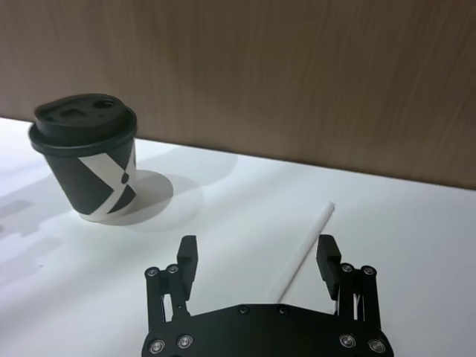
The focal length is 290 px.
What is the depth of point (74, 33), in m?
0.361
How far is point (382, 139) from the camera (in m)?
0.362
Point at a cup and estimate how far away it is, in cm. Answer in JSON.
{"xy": [83, 133], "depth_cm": 23.3}
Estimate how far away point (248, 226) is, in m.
0.303
